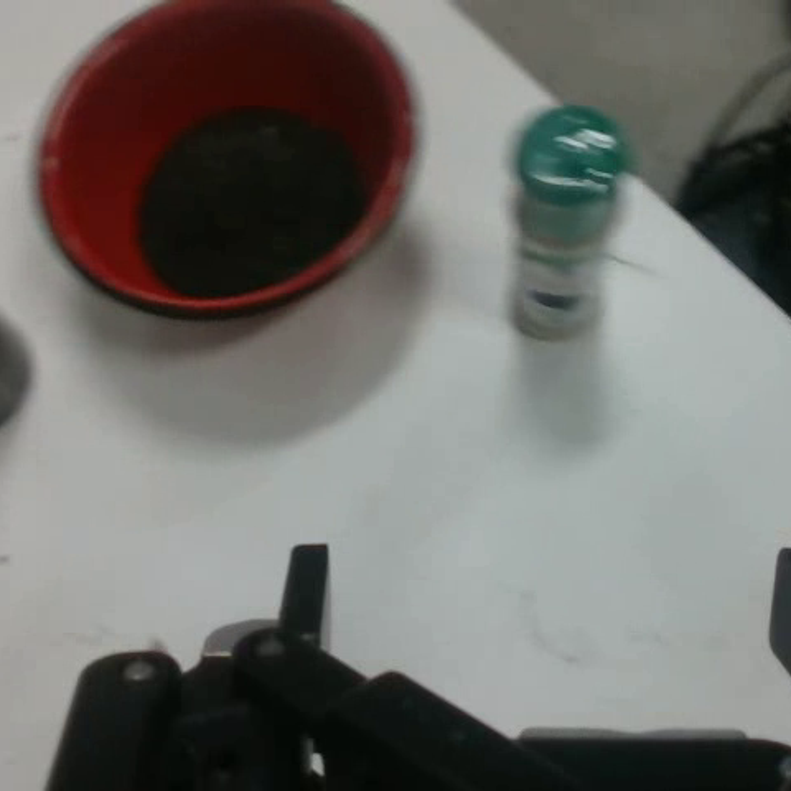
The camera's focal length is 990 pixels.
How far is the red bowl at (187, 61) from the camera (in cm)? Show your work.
Real span ~ 14.8 cm
Edge pixels: (42, 158), (409, 158)
Span in pixels = 409 - 42 = 367 px
Depth = focal length * real span / span in pixels = 990 * 14.8 / 367 = 39.9 cm
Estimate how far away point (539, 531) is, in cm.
38.4
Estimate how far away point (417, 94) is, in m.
0.467
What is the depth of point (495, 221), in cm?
43.6
